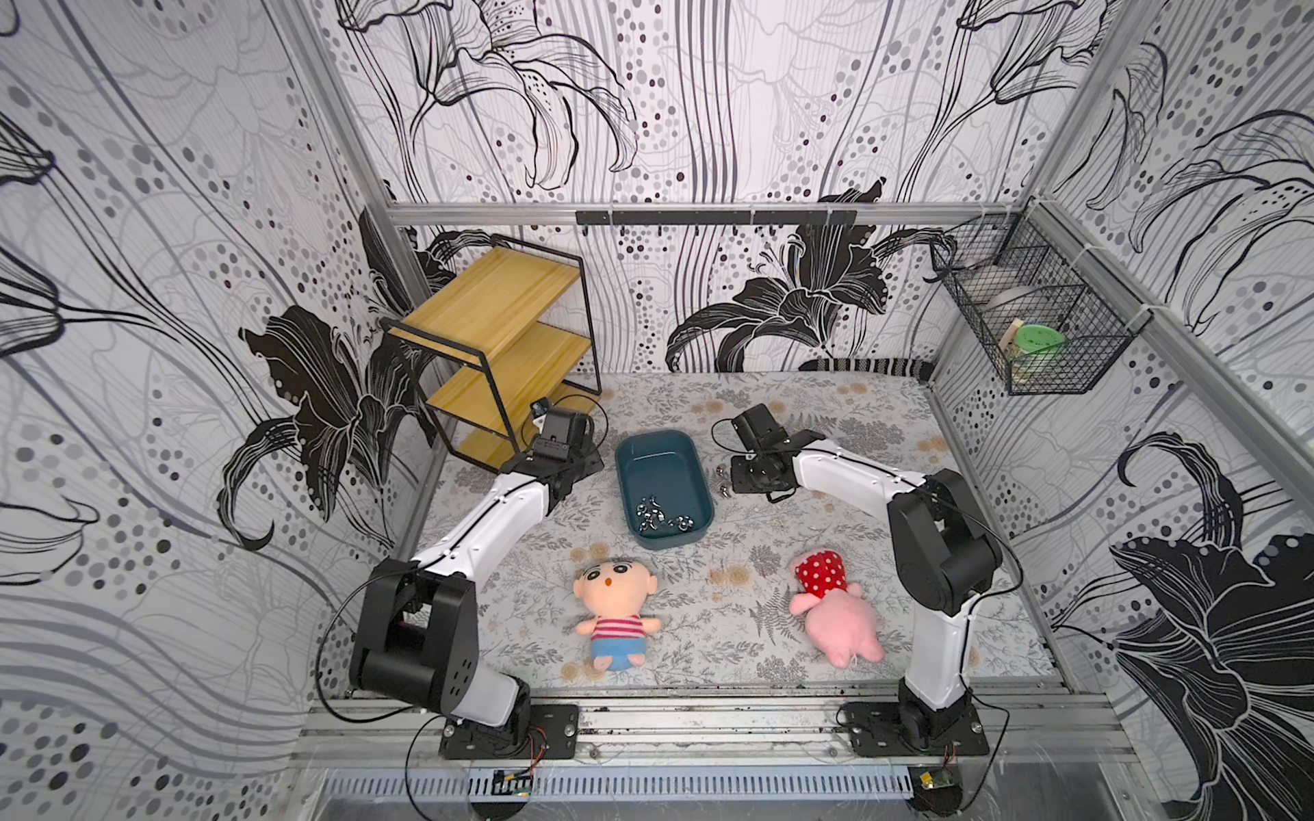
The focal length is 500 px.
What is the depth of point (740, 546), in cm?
95.2
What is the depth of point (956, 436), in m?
1.171
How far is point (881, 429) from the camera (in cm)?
113.2
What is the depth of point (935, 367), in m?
1.232
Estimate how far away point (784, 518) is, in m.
0.985
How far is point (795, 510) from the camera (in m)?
0.999
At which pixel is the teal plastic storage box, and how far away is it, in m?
(666, 470), 1.047 m
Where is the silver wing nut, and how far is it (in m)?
(719, 469), 1.045 m
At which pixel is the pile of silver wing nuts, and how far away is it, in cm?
(650, 516), 97.9 cm
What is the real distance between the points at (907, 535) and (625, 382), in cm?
82.0
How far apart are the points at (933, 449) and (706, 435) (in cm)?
49.6
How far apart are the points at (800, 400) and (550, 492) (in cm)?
73.8
